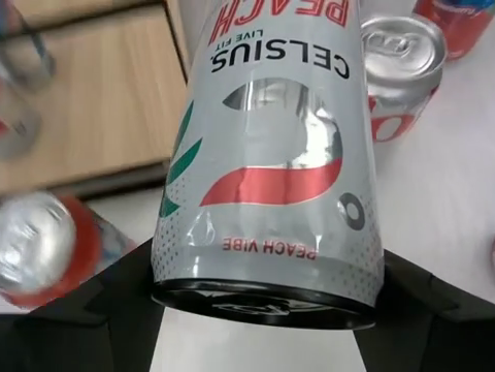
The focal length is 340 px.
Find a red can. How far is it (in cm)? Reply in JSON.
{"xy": [462, 17], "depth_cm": 27.5}
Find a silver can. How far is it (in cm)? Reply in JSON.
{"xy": [267, 253], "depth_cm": 6.1}
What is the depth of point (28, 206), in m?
0.174
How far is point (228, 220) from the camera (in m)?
0.065
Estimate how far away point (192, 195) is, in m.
0.072
